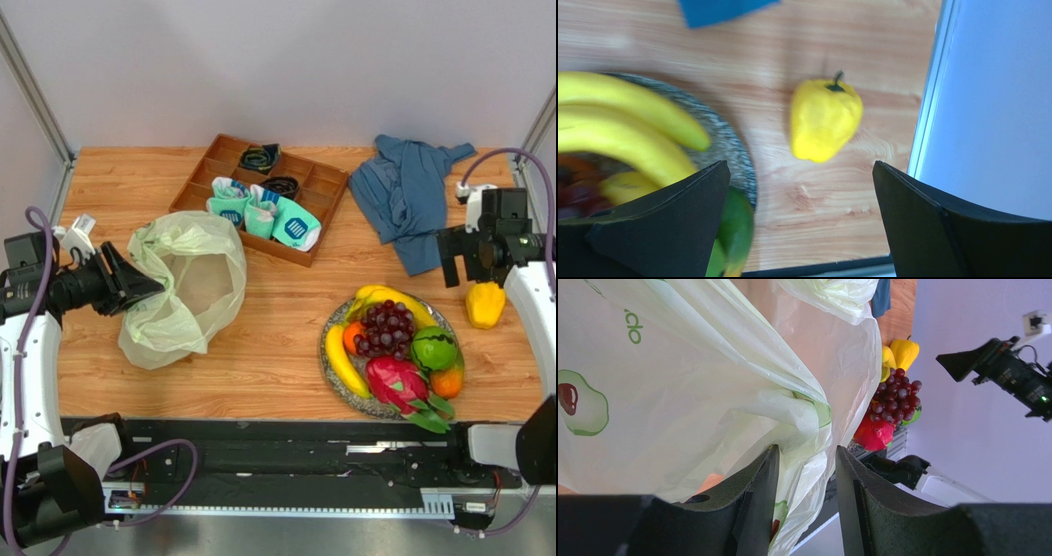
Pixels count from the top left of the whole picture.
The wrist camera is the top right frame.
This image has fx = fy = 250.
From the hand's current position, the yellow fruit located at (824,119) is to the right.
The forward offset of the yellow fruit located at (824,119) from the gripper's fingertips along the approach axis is 8.7 centimeters.
